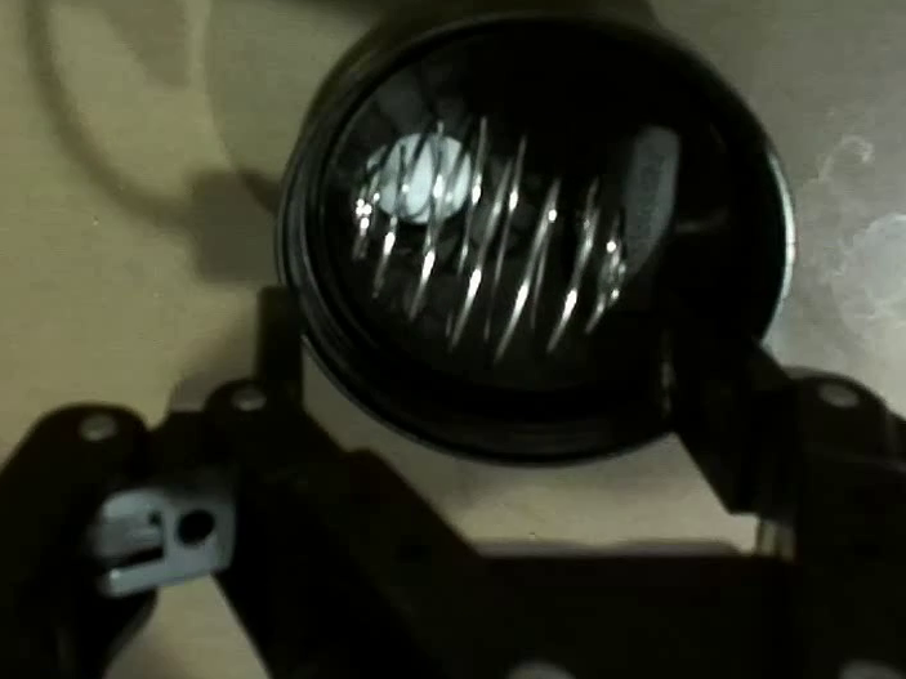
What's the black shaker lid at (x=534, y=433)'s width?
0.094 metres
